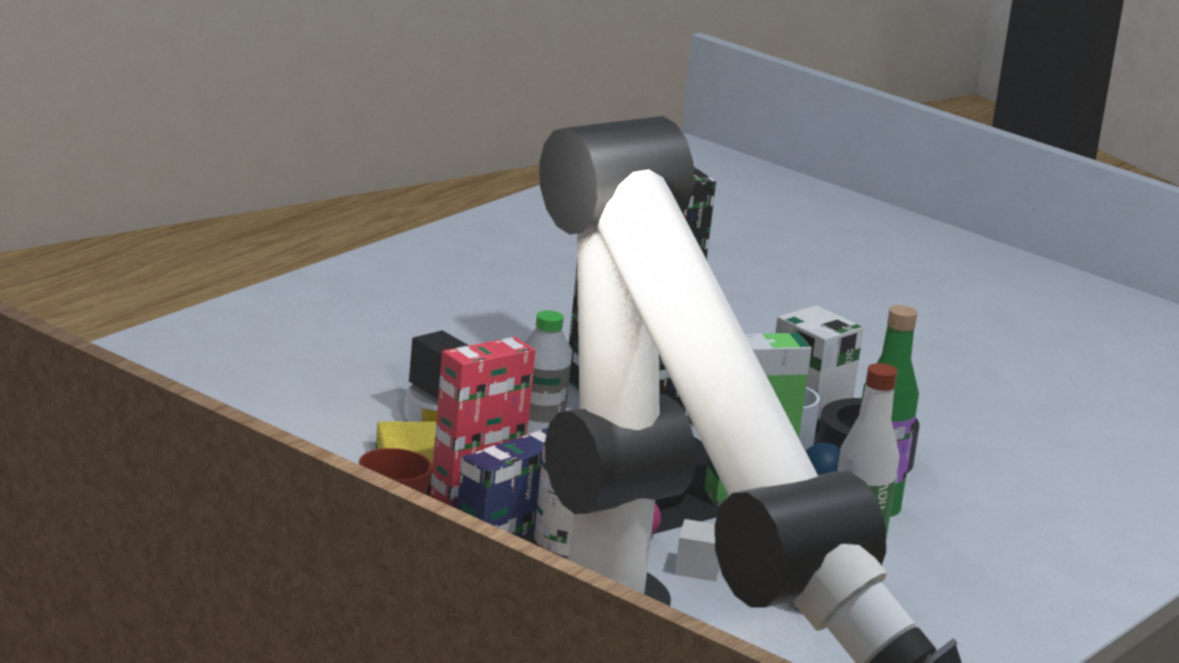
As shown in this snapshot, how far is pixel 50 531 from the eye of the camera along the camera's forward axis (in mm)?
2973

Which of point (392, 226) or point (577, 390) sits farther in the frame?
point (392, 226)

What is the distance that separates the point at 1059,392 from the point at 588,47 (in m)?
2.979

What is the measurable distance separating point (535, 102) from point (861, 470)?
345.2 cm

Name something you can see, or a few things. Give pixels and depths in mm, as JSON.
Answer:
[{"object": "box", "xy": [479, 405], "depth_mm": 3045}, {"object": "cube", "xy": [697, 552], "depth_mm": 3009}]

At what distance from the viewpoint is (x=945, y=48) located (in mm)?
7070

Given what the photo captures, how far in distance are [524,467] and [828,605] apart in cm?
62.0

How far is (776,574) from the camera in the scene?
246.9 cm

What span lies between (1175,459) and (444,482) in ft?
2.919

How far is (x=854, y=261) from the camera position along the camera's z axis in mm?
3881

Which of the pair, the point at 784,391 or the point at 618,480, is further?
the point at 784,391

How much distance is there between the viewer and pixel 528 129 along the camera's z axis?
637.6 centimetres

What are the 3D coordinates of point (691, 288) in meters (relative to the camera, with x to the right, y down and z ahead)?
(0.091, -0.038, 2.648)

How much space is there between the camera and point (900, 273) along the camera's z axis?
3.855 meters

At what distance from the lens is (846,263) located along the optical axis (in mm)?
3869

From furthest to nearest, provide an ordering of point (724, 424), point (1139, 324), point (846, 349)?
point (1139, 324) > point (846, 349) > point (724, 424)

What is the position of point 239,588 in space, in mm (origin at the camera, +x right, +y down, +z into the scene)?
(-334, 245, 2816)

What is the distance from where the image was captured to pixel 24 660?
10.020 feet
